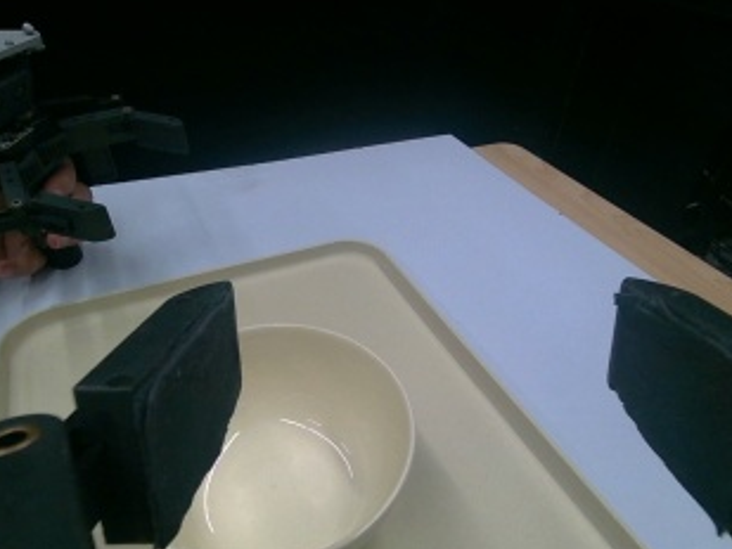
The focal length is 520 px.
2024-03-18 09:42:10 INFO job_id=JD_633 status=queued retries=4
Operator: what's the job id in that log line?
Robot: JD_633
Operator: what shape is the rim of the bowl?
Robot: round, like a circle
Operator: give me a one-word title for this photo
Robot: tabletop
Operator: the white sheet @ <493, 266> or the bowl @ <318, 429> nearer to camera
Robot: Between the white sheet @ <493, 266> and the bowl @ <318, 429>, the lens is nearest to the bowl.
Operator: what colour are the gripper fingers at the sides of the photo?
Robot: they're a very dark, blackish green.
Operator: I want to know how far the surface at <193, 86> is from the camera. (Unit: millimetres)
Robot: The surface at <193, 86> lies at roughly 758 mm from the camera.
